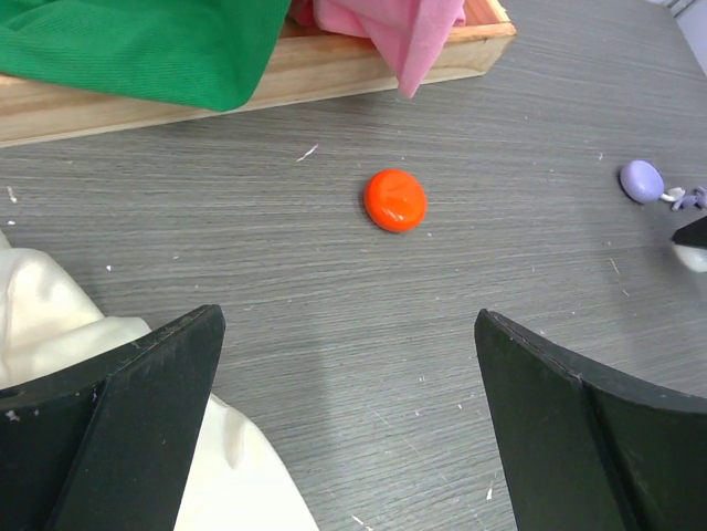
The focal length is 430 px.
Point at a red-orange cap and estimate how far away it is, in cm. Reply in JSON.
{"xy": [393, 198], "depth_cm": 31.6}
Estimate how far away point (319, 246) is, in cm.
30.3
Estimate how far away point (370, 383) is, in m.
0.280
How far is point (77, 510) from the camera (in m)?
0.074
